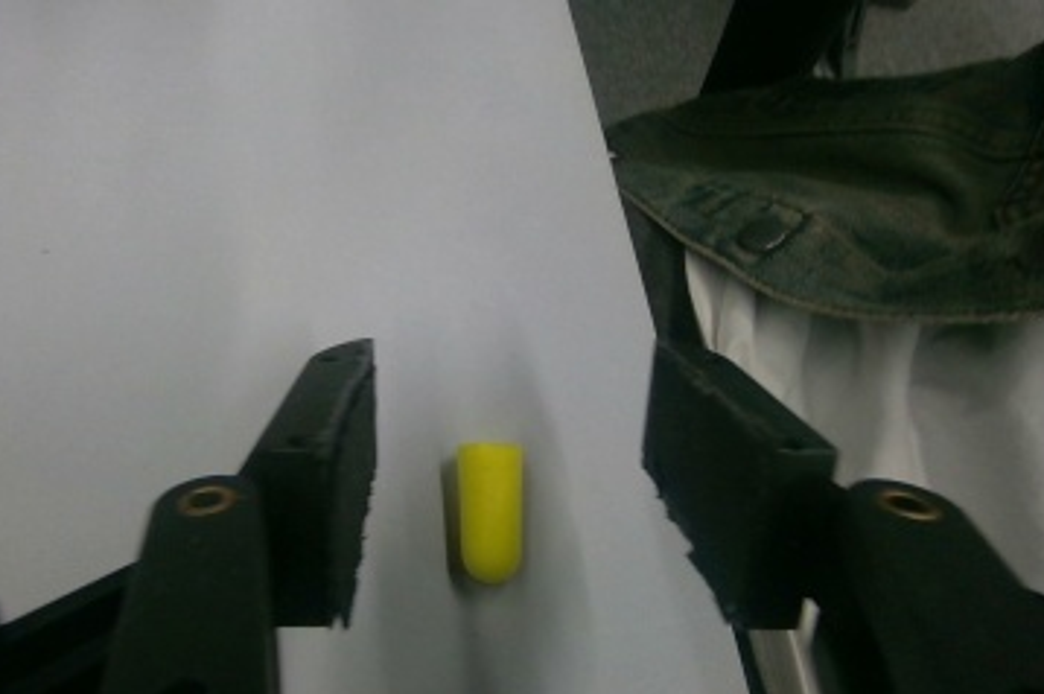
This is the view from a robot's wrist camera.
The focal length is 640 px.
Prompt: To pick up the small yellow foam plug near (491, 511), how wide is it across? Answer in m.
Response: 0.012 m.

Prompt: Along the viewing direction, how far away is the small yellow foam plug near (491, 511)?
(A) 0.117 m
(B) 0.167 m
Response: A

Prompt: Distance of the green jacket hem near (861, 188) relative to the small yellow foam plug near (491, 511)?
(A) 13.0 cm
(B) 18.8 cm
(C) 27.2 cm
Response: C

